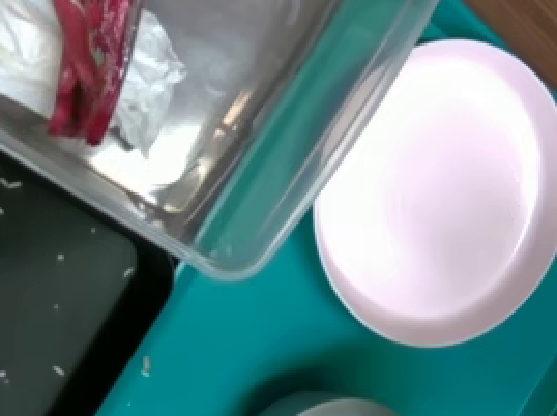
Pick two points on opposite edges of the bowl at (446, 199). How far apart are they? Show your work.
Actual size ≈ 18.3 cm
Edges: (372, 327), (535, 75)
Size in pixels = √((535 - 372)² + (327 - 75)²) = 300 px
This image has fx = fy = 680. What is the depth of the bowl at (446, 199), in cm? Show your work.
Distance from the camera = focal length · actual size / size in pixels = 680 · 18.3 / 300 = 41.5 cm
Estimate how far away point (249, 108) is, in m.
0.370
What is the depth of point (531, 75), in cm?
40.6
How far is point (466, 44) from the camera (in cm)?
38.8
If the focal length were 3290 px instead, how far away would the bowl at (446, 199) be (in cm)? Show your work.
Distance from the camera = focal length · actual size / size in pixels = 3290 · 18.3 / 300 = 200.7 cm
